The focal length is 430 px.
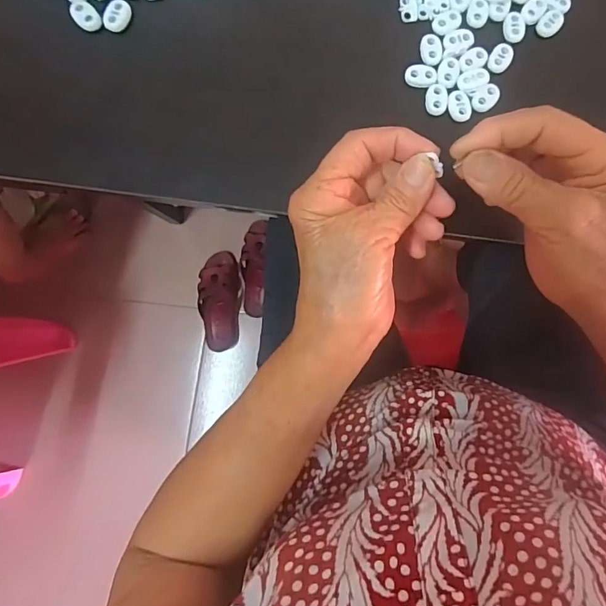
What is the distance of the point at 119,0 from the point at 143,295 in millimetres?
789

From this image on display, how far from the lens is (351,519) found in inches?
10.35

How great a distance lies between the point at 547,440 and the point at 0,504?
1745 millimetres

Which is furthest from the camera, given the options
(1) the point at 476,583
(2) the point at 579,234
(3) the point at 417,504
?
(3) the point at 417,504

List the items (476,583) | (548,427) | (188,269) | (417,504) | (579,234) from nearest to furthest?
(579,234) → (476,583) → (417,504) → (548,427) → (188,269)

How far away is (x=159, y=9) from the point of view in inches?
11.68

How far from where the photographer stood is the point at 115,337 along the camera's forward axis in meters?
1.080

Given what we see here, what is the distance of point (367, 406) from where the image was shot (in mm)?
372

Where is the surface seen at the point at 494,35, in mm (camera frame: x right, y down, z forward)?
(139, -194, 272)

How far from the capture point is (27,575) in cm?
167.0

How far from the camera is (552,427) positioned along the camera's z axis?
1.112 ft

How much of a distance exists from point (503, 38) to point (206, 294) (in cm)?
86.5

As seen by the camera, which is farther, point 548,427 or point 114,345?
point 114,345

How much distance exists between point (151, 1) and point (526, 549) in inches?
15.94

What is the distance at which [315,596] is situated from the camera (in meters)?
0.225

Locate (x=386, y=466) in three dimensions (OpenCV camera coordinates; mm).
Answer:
(63, 115, 320)

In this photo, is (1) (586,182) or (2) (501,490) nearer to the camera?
(1) (586,182)

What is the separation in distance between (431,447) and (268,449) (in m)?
0.129

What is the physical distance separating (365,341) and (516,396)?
8.86 inches

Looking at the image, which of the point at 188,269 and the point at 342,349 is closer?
the point at 342,349

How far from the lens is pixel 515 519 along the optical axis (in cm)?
22.8

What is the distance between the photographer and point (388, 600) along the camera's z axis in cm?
21.9

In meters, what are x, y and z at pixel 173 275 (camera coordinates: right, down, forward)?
(-0.279, -0.071, 1.007)
